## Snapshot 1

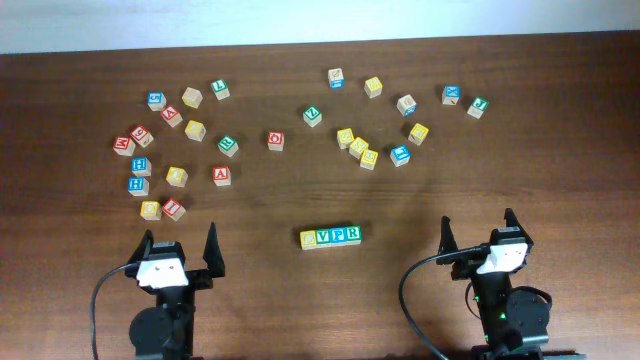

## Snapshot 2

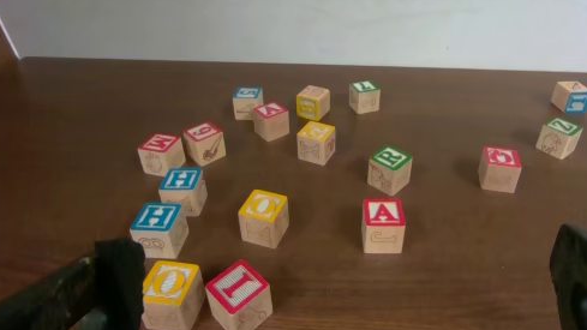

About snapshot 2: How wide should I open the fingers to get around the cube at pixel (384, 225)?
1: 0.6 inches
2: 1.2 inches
2

